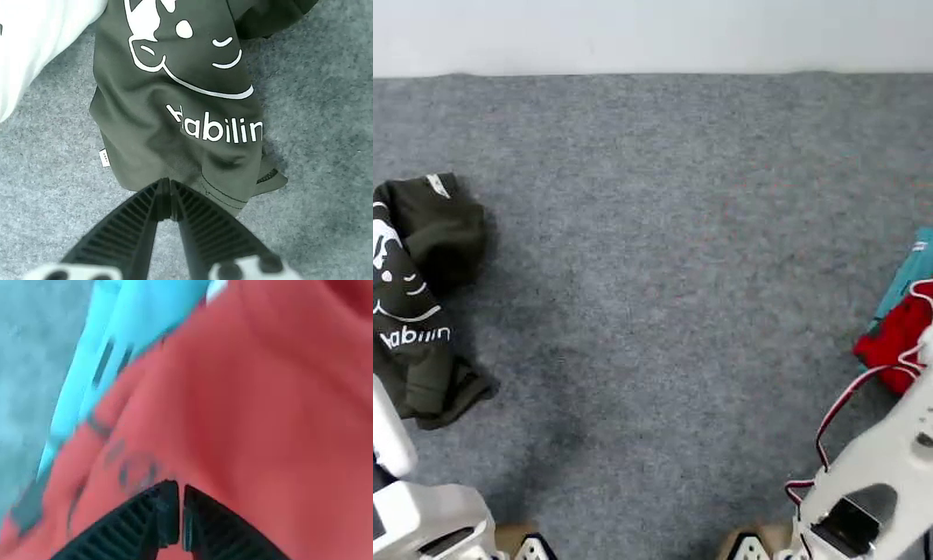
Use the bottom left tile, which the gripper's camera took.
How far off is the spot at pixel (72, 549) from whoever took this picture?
About 9.7cm

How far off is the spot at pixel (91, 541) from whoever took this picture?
About 10.1cm

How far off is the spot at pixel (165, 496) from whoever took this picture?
About 12.2cm

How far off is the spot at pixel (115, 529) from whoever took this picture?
About 10.7cm

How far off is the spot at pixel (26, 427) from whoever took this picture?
About 16.5cm

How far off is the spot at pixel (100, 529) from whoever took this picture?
About 10.5cm

